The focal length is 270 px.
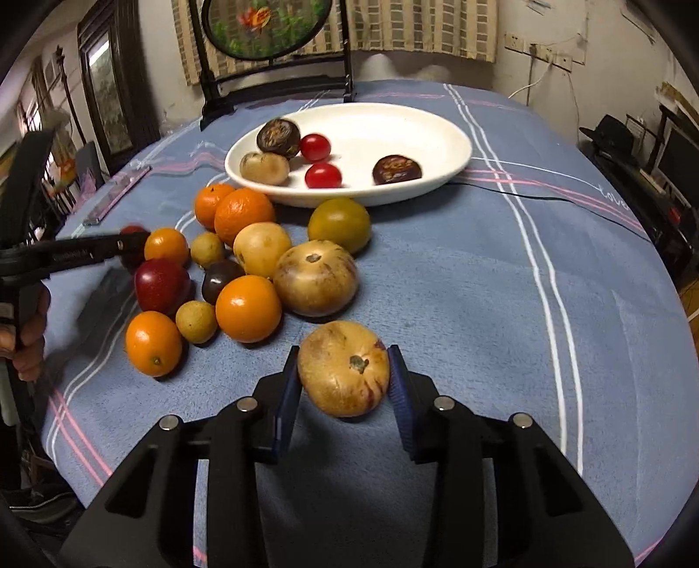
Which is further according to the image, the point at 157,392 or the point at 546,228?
the point at 546,228

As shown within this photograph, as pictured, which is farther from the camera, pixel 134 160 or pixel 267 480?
pixel 134 160

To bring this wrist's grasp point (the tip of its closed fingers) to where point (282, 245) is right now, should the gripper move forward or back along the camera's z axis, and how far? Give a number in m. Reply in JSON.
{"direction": "forward", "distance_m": 0.027}

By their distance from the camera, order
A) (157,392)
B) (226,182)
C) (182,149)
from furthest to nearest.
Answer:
(182,149) > (226,182) > (157,392)

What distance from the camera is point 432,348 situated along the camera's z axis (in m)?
0.13

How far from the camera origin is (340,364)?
0.318ft

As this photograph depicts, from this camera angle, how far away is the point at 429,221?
0.19m

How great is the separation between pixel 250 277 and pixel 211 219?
0.10 metres

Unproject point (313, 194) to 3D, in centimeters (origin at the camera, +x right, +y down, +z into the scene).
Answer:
(-2.2, -6.1, 17.1)

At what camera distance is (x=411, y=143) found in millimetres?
276

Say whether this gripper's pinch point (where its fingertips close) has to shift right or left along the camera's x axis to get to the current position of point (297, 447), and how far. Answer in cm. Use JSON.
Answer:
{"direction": "left", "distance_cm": 2.3}

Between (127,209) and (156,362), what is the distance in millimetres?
309

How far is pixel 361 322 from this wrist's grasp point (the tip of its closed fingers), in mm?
24

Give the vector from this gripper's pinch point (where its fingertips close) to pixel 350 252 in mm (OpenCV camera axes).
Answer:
(2, -57, 39)

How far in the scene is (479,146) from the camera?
0.27m

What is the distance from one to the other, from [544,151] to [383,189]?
297 millimetres

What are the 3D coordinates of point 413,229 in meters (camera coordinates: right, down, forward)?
(0.048, -0.041, 0.187)

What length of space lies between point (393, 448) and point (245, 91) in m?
0.70

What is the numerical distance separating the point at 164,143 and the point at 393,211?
56.7 centimetres

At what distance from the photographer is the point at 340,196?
170 millimetres

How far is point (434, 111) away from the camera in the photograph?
35.8 cm

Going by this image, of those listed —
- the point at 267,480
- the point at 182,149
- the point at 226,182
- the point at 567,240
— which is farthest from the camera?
the point at 182,149

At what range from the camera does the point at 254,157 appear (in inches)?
7.92

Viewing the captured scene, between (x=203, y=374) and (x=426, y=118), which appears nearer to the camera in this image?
(x=203, y=374)

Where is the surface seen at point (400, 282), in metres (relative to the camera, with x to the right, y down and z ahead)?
(0.032, -0.002, 0.158)

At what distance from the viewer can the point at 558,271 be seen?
148mm

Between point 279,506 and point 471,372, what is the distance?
0.365 feet
